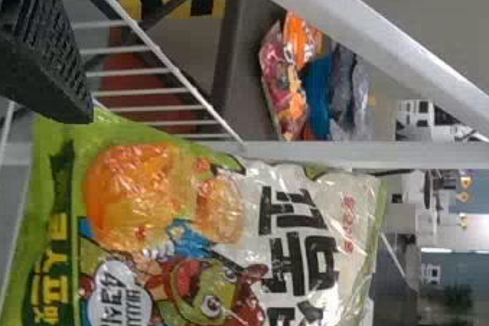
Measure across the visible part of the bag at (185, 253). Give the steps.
Physical span ≈ 22.6 cm
Edge pixels: (23, 219), (367, 292)
Apparent span = √((367 - 23)² + (292 - 219)²) = 352 px
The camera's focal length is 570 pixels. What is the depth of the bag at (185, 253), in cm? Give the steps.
Distance from the camera = focal length · physical span / apparent span = 570 · 22.6 / 352 = 36.6 cm
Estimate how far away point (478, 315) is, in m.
8.33
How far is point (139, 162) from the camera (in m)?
0.34
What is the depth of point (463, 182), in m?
8.48
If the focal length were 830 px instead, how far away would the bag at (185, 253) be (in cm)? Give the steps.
Distance from the camera = focal length · physical span / apparent span = 830 · 22.6 / 352 = 53.3 cm
